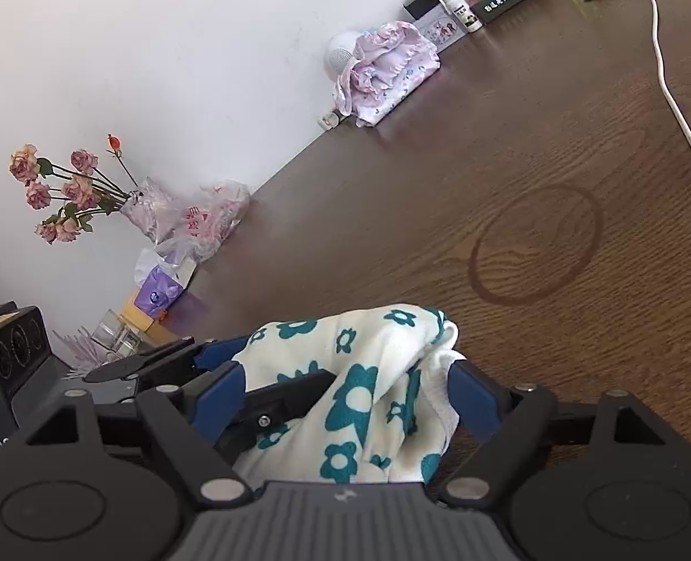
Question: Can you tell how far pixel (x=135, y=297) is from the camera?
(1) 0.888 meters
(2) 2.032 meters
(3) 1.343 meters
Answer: (1)

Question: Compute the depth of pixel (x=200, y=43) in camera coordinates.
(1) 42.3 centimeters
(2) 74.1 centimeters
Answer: (2)

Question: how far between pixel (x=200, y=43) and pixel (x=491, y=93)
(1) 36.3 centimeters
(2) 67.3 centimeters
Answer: (2)

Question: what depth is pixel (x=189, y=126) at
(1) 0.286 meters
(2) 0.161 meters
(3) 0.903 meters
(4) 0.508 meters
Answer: (3)

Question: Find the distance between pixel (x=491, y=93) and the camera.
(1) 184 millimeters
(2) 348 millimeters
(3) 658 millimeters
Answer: (2)

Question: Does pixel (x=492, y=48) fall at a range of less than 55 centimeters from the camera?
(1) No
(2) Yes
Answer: (2)

